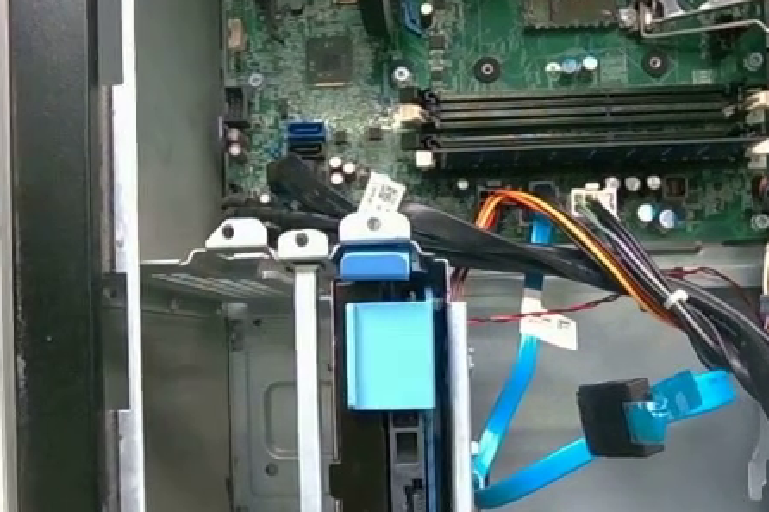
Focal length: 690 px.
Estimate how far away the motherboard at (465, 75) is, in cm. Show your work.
Physical size ≈ 24.2 cm
Endpoints: (226, 75), (768, 75)
Size in the image = 768 − 226 = 542 px
Distance = focal length × physical size ÷ size in the image = 690 × 24.2 ÷ 542 = 30.8 cm
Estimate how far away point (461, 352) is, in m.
0.176
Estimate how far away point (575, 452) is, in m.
0.206
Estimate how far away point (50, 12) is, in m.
0.155
